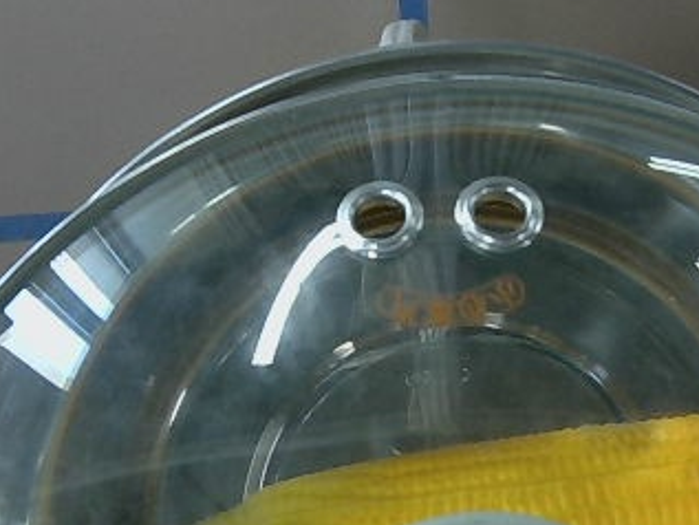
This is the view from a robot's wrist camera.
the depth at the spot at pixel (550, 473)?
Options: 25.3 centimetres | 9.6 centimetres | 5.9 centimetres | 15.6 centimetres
25.3 centimetres
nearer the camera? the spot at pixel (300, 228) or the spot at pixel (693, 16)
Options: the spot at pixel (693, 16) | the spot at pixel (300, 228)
the spot at pixel (300, 228)
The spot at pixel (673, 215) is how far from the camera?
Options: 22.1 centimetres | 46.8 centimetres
22.1 centimetres
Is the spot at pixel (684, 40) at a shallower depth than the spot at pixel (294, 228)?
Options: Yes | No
No
